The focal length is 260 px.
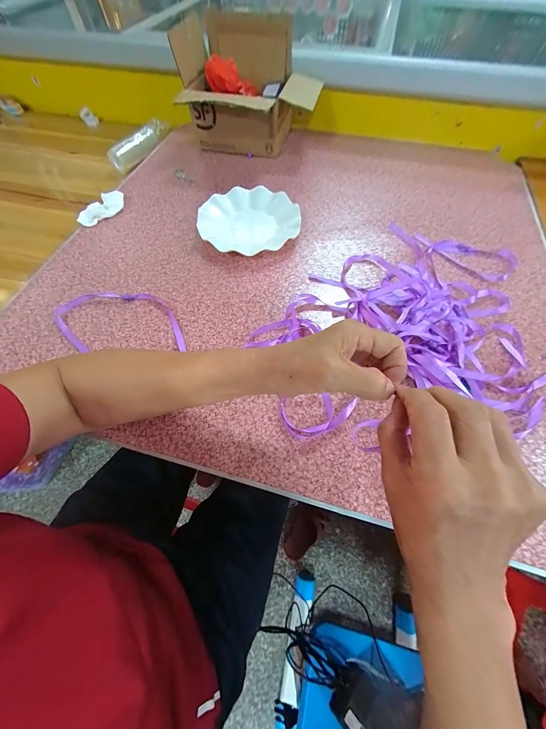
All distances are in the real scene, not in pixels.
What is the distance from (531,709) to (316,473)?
0.61 m

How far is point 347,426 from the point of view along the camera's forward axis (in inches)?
12.44

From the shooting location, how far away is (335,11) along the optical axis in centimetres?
113.9

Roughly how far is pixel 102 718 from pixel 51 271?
21.29 inches

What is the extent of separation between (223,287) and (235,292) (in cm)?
2.3

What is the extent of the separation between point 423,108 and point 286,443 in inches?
30.58

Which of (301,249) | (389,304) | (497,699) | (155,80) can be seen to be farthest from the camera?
(155,80)

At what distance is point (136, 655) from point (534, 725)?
0.67 meters

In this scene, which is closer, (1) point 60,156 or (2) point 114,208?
(2) point 114,208

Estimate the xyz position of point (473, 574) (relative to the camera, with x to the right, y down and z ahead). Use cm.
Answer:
(11.8, 12.3, 15.1)

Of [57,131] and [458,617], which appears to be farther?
[57,131]

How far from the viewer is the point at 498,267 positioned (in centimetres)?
43.3

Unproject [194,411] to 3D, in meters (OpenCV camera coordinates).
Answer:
(-0.099, 0.059, 0.326)

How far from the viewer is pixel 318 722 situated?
1.423ft

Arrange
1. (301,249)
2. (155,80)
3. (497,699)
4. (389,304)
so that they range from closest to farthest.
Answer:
(497,699), (389,304), (301,249), (155,80)

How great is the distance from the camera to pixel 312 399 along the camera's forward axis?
1.092 feet

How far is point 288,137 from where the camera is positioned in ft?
2.06

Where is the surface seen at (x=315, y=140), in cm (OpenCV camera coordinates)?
(10.4, -54.6, 63.0)

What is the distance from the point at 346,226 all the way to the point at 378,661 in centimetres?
79.9

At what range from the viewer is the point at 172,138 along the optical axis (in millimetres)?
644

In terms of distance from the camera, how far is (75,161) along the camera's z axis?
0.68 meters

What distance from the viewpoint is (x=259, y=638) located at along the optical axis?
760 millimetres

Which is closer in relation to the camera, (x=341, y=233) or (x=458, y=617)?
(x=458, y=617)
